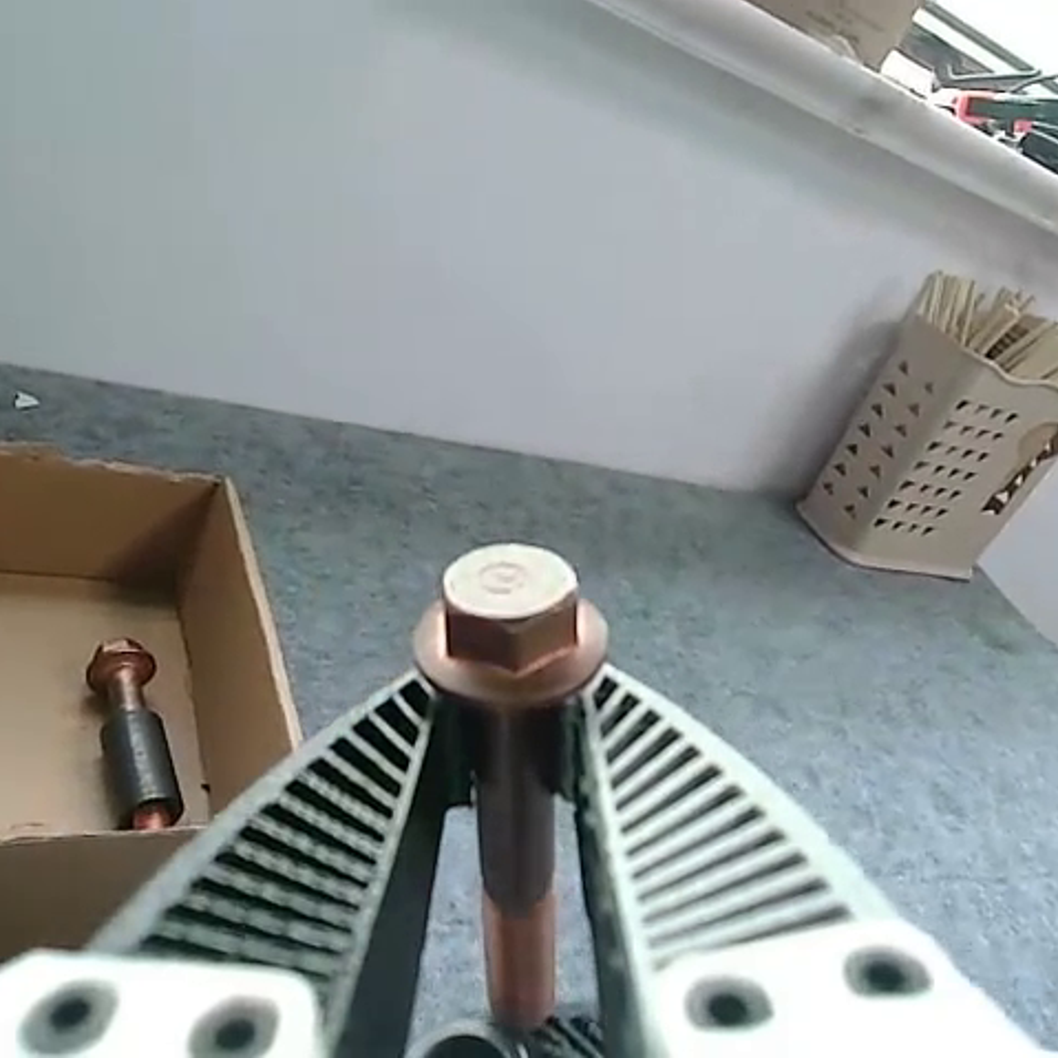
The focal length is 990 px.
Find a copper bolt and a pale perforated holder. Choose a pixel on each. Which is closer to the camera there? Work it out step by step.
Copper bolt: at (509, 643), depth ≈ 11.1 cm
Pale perforated holder: at (950, 440), depth ≈ 63.8 cm
Compare the depths: 11.1 < 63.8
Closer: copper bolt
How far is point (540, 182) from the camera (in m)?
0.49
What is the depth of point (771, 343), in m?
0.62
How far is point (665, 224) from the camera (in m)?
0.54
